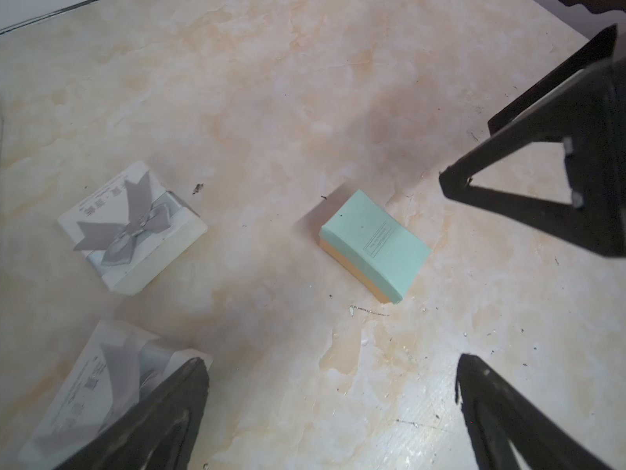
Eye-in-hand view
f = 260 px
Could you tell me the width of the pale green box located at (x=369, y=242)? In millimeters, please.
Approx. 55 millimeters
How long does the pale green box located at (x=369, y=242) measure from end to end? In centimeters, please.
Approx. 7.7 centimeters
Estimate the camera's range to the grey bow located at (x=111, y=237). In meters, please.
Approx. 0.193 meters
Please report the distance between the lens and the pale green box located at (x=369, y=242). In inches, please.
Approx. 8.2 inches
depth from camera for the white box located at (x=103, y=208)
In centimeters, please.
Approx. 20.1 centimeters
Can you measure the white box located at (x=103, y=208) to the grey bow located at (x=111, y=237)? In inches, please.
Approx. 1.0 inches
